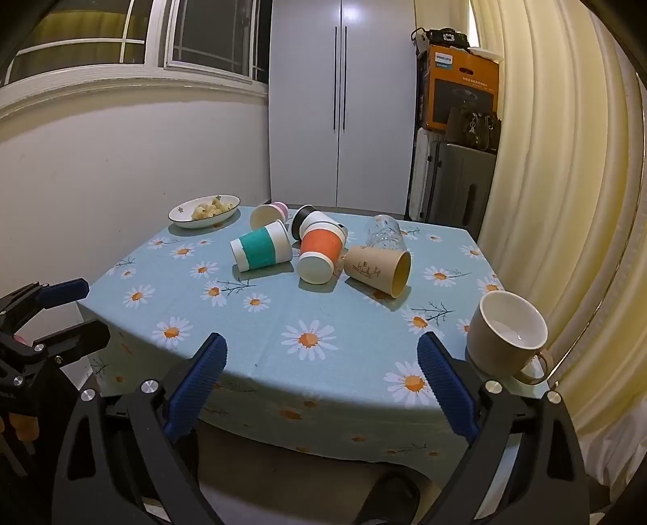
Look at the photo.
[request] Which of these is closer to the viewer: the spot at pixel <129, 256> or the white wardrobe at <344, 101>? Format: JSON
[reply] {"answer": "spot at pixel <129, 256>"}
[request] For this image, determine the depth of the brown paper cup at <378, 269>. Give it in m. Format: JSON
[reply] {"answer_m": 0.338}
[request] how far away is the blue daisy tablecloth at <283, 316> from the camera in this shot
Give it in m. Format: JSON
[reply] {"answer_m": 0.322}
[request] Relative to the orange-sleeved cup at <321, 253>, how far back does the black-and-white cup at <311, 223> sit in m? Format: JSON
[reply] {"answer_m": 0.085}
